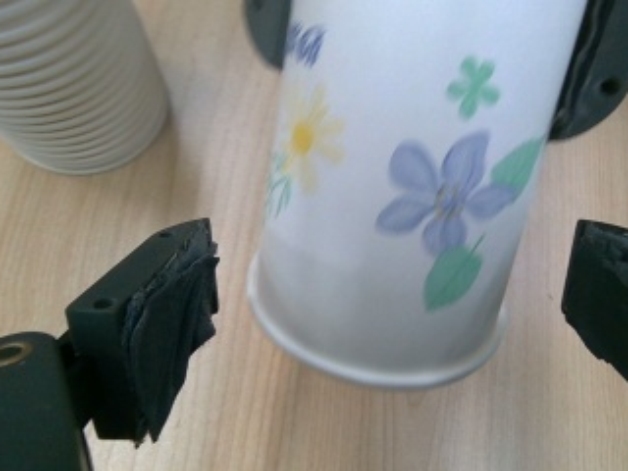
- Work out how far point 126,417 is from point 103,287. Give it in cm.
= 2.1
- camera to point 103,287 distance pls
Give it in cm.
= 7.2
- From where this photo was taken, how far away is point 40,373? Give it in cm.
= 6.1
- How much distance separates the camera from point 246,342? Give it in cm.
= 18.3
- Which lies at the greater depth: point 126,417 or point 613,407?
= point 613,407
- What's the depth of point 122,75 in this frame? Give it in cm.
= 16.3
